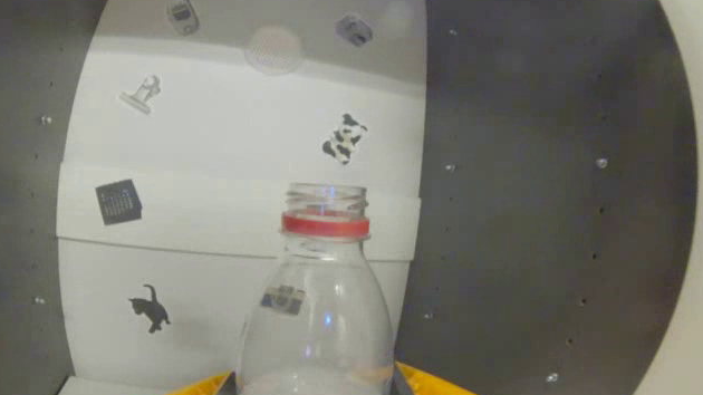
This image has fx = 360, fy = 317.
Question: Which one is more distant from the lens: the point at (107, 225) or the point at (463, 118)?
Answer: The point at (463, 118)

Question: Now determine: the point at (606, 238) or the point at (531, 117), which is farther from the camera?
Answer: The point at (531, 117)

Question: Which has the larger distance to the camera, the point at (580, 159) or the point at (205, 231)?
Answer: The point at (205, 231)

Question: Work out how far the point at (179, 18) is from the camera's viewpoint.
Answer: 287mm

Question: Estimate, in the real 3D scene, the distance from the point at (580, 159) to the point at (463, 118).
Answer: 145mm

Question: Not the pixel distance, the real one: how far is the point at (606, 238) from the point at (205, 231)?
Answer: 321mm

